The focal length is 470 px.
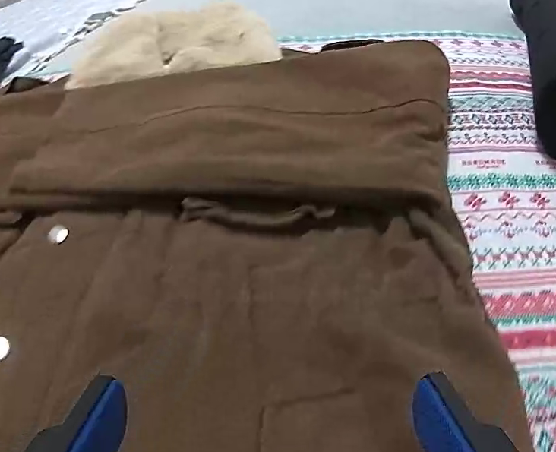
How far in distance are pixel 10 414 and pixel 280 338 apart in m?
0.15

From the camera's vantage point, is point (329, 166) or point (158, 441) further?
point (329, 166)

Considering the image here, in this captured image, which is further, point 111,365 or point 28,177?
point 28,177

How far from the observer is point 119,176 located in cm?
33.1

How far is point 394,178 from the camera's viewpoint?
286 mm

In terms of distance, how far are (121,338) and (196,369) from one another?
0.05 m

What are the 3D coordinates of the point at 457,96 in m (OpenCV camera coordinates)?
(0.175, -0.128, 0.420)

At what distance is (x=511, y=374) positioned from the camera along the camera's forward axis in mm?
185

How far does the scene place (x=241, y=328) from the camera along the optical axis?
238 mm

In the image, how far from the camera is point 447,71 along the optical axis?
0.37 m

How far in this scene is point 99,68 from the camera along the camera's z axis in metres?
0.48

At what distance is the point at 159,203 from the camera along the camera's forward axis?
322 mm

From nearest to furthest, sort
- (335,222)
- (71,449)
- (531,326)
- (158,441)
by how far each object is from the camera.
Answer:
1. (71,449)
2. (158,441)
3. (531,326)
4. (335,222)

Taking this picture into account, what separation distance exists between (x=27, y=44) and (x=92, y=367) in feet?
2.50

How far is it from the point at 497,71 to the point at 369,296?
1.165 feet

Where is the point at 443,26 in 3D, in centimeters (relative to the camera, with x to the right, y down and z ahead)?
(22.0, -26.8, 55.6)

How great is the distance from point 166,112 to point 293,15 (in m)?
0.34

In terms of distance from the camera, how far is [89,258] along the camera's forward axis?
0.967ft

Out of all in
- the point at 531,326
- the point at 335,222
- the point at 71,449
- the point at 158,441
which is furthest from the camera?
the point at 335,222

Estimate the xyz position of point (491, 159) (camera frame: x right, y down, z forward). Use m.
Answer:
(0.173, -0.056, 0.347)

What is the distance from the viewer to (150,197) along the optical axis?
1.057 ft

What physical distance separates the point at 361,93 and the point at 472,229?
147 mm

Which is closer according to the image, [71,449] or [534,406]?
[71,449]
